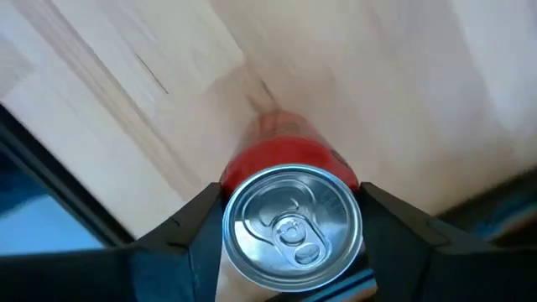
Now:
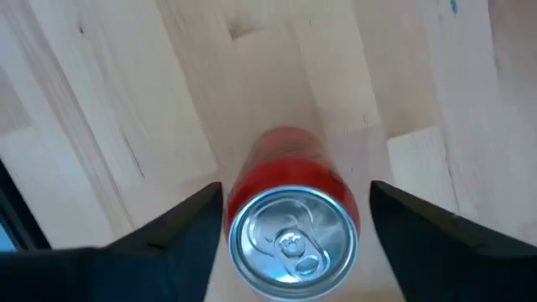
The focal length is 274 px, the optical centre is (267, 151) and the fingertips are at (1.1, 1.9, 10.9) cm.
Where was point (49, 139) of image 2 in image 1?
[58, 81]
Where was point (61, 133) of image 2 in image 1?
[67, 70]
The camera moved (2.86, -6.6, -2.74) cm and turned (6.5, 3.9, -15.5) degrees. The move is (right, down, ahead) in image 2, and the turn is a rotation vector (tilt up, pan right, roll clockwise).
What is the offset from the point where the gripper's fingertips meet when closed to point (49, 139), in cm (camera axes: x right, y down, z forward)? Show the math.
Same point in image 1: (58, 81)
Lens distortion: small
Without the rotation = (58, 81) rotated by (-6.5, -3.9, 15.5) degrees = (58, 54)
Parallax in y = 54 - 139 = -85 px
Pixels from centre = 54 - 151 = -97 px
Depth = (focal length * move down - pixels from centre * move ahead) / parallax = (274 * (-6.6) - (-97) * (-2.74)) / (-85) = (-1808.4 - 265.78) / (-85) = -2074.18 / (-85) = 24.4 cm
Right of the camera: about -19.7 cm
Down from the camera: about -1.0 cm
Offset = (right, down, depth) - fingertips = (-19.7, -1.0, 24.4) - (1.1, 1.9, 10.9) = (-20.8, -2.9, 13.5) cm
Between the fingers? no
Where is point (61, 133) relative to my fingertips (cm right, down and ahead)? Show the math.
Same point in image 1: (67, 70)
Lens distortion: small
Without the rotation = (67, 70) rotated by (-6.5, -3.9, 15.5) degrees = (71, 46)
Parallax in y = 46 - 133 = -87 px
Pixels from centre = 46 - 151 = -105 px
Depth = (focal length * move down - pixels from centre * move ahead) / parallax = (274 * (-6.6) - (-105) * (-2.74)) / (-87) = (-1808.4 - 287.7) / (-87) = -2096.1 / (-87) = 24.1 cm
Right of the camera: about -18.4 cm
Down from the camera: about -1.5 cm
Offset = (right, down, depth) - fingertips = (-18.4, -1.5, 24.1) - (1.1, 1.9, 10.9) = (-19.5, -3.4, 13.2) cm
Between the fingers? no
